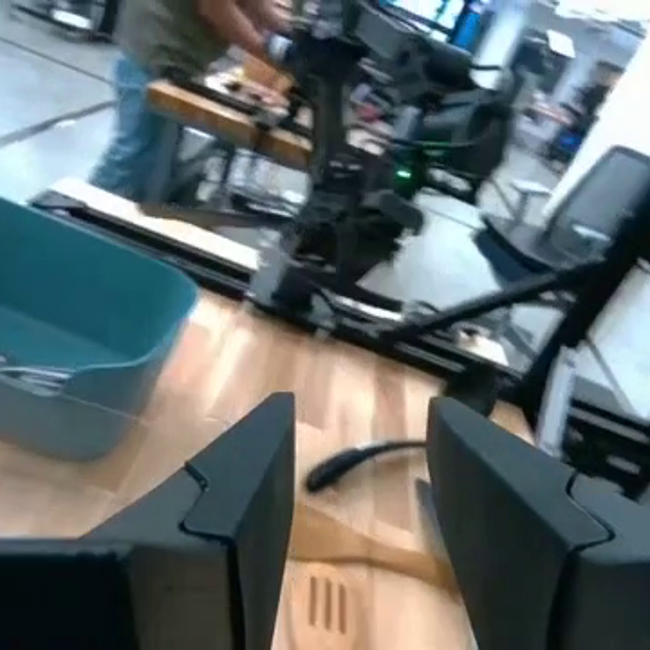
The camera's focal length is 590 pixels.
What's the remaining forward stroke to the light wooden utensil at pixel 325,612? roughly 0.252 m
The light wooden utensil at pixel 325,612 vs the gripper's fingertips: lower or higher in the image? lower
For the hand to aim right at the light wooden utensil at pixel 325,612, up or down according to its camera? down
